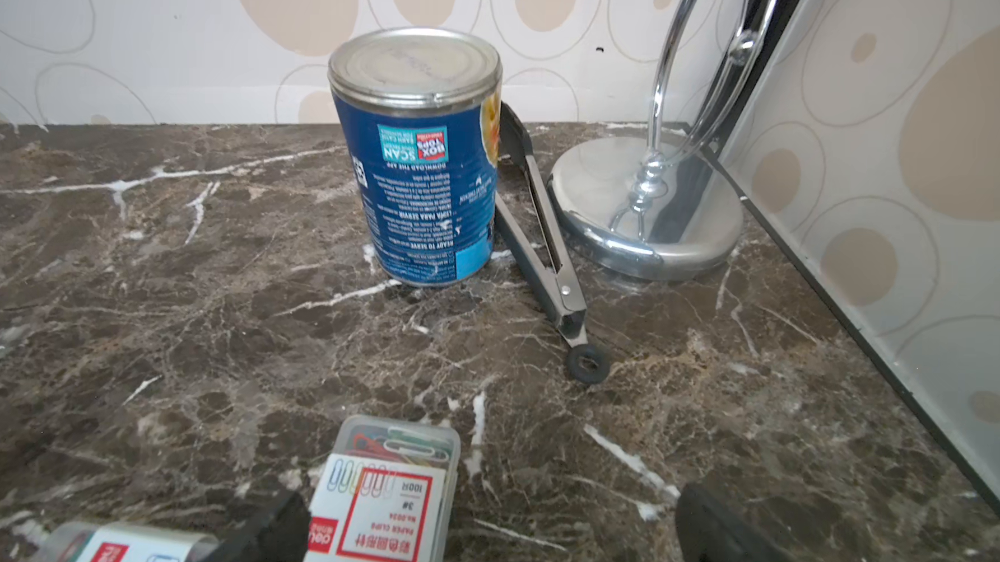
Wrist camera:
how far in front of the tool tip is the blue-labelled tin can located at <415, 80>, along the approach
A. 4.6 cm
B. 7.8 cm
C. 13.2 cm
C. 13.2 cm
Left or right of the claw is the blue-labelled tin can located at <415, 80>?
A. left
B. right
A. left
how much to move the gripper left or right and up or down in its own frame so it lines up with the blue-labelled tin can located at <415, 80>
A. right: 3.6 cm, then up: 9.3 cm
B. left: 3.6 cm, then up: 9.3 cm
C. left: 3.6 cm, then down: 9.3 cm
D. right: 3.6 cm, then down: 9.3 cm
B. left: 3.6 cm, then up: 9.3 cm
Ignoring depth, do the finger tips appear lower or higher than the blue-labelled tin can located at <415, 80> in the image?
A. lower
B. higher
A. lower
